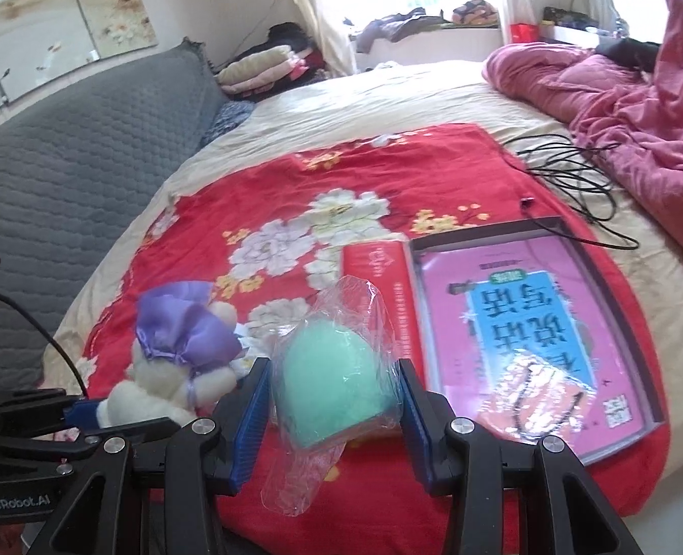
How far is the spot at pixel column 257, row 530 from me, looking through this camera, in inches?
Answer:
8.3in
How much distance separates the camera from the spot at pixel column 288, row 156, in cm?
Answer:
72.4cm
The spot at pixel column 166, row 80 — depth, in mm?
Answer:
1145mm
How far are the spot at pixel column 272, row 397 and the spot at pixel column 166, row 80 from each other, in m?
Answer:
1.683m
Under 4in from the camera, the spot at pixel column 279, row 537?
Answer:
No
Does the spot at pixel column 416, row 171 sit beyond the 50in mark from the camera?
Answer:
No
